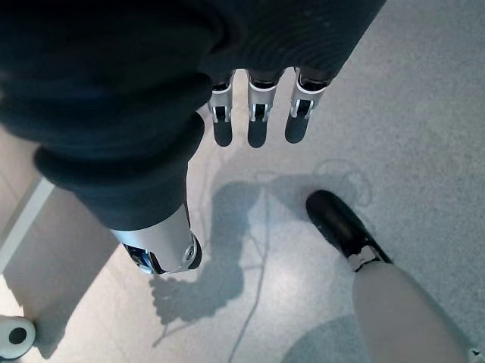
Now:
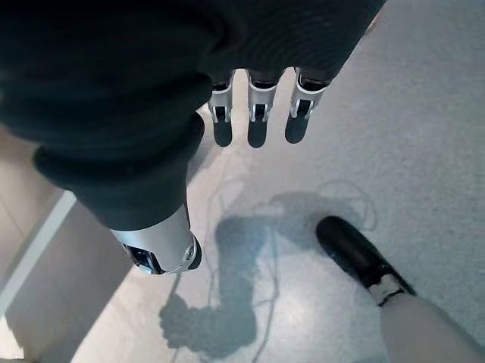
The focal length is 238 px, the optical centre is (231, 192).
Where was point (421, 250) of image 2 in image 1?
[404, 226]
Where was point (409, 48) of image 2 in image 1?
[416, 19]
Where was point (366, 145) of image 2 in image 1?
[362, 121]
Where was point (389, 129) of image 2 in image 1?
[386, 105]
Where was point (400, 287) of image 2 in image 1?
[377, 256]
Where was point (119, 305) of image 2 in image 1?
[114, 268]
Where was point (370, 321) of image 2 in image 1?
[349, 290]
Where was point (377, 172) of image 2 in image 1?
[370, 148]
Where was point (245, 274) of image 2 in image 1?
[235, 243]
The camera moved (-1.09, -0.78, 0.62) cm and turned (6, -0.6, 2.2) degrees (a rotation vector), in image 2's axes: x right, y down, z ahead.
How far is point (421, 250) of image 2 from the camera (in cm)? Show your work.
Same point in image 1: (404, 226)
Lens distortion: small
Without the rotation = (404, 226) rotated by (-6, 0.6, -2.2) degrees = (413, 245)
Parallax in x = 413 - 421 = -8 px, too small to triangulate
Depth by eye ≈ 44.5 cm
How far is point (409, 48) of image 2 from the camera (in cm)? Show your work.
Same point in image 1: (416, 19)
Lens distortion: small
Without the rotation = (416, 19) rotated by (-6, 0.6, -2.2) degrees = (401, 47)
Parallax in x = 401 - 409 = -8 px, too small to triangulate
Depth by eye ≈ 54.0 cm
